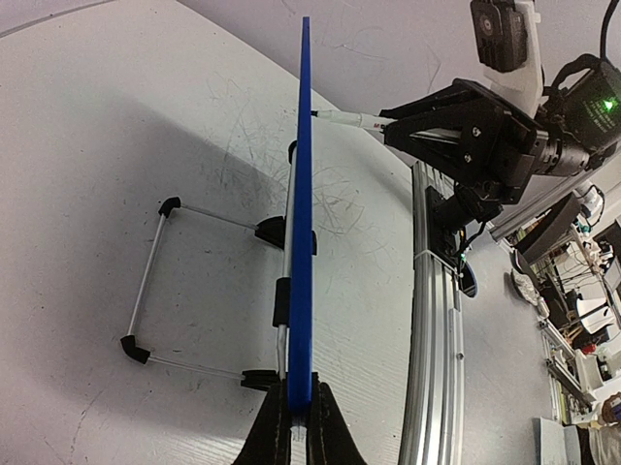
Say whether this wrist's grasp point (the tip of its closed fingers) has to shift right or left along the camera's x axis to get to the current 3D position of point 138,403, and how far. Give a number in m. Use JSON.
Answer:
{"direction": "left", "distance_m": 0.121}

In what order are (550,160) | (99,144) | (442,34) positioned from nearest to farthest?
1. (550,160)
2. (99,144)
3. (442,34)

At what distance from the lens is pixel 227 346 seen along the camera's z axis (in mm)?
268

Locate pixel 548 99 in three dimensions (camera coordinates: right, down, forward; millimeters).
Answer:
(207, -107, 210)

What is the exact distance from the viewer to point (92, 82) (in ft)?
1.083

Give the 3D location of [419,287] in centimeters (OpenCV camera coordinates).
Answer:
(17.7, 9.2, 47.2)

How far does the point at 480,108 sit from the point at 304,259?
178 mm

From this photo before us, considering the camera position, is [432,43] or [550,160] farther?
[432,43]

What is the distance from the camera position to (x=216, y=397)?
0.236m

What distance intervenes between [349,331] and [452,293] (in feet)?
0.803

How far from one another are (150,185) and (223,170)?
0.316 ft

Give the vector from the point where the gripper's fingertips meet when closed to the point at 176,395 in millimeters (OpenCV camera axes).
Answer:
(-97, 78, 125)

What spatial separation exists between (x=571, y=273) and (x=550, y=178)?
11.315 feet

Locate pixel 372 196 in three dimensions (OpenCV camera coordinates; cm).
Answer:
(11.6, -5.1, 54.0)

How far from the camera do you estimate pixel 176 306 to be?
0.854 feet

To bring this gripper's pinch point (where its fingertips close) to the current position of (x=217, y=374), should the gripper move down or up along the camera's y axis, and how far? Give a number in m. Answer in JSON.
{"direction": "down", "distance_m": 0.070}

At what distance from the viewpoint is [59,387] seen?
17.1 centimetres

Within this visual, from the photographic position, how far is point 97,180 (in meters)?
0.275

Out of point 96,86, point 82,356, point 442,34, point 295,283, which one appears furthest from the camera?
point 442,34

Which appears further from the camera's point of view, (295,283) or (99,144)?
(99,144)

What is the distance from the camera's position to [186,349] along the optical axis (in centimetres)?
24.5

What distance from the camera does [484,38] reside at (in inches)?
7.04

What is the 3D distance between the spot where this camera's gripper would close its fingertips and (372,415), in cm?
26.8

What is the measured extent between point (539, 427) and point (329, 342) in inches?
20.79

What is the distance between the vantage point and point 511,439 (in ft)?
1.314

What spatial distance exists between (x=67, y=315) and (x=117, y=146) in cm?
18.8
